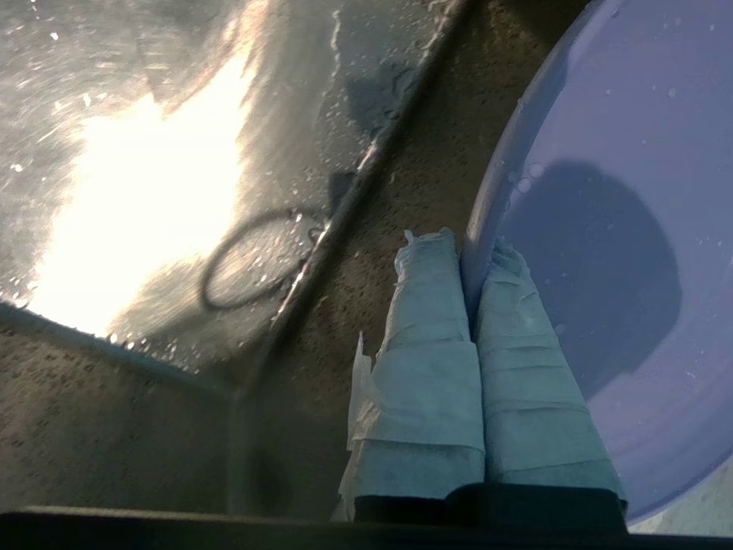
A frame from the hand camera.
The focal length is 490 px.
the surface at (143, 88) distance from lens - 35.8 cm
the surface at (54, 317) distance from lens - 36.6 cm
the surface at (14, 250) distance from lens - 35.7 cm
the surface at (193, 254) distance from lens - 38.4 cm
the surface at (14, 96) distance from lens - 34.3 cm
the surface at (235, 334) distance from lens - 40.0 cm
